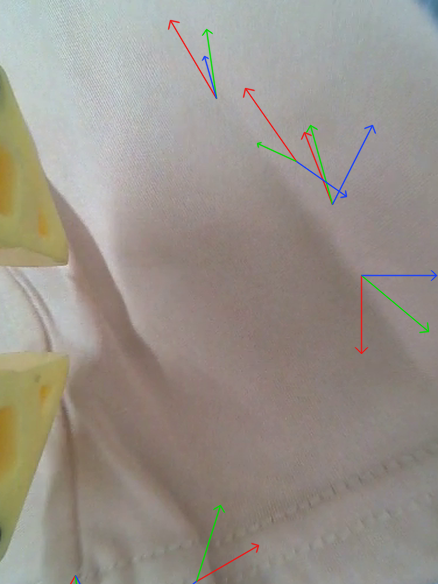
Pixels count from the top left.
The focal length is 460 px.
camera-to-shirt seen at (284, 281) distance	3.8 in
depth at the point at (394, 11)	3.7 in
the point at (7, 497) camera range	2.5 in
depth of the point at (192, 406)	4.0 in
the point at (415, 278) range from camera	3.4 in
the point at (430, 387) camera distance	3.3 in
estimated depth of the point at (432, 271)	3.4 in
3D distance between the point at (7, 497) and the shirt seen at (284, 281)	2.5 in
